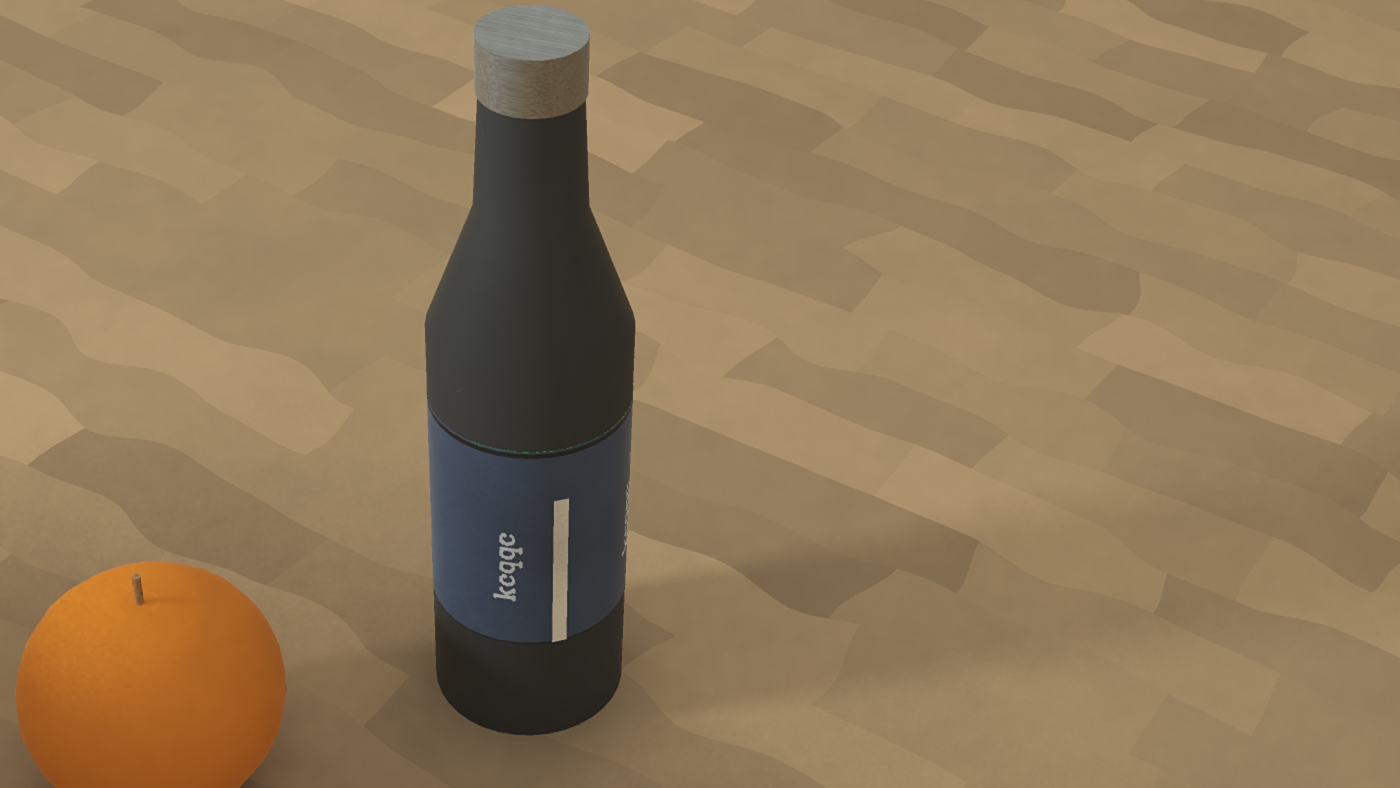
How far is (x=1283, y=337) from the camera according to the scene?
86.3 centimetres

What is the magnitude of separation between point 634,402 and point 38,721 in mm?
276

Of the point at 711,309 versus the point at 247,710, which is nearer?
the point at 247,710

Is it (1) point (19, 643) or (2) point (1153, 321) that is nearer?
(1) point (19, 643)

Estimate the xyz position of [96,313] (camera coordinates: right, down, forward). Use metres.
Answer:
(-0.235, -0.031, 0.834)

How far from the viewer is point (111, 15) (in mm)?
1023

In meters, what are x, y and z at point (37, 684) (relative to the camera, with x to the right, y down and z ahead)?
(-0.186, 0.082, 0.602)

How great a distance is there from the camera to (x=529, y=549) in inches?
24.54

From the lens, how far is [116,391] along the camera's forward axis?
2.614 feet

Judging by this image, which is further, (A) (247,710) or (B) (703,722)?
(B) (703,722)

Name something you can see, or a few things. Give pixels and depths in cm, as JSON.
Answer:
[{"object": "bottle", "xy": [529, 401], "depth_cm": 59.0}]

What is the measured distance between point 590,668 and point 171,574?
0.13 metres

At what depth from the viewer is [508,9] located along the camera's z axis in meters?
0.56

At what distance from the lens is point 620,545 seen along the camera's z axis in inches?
25.53

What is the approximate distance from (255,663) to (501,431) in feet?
0.33

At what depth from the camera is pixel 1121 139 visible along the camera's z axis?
38.58 inches

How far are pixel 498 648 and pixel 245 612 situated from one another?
3.03 inches

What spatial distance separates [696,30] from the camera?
1.04m
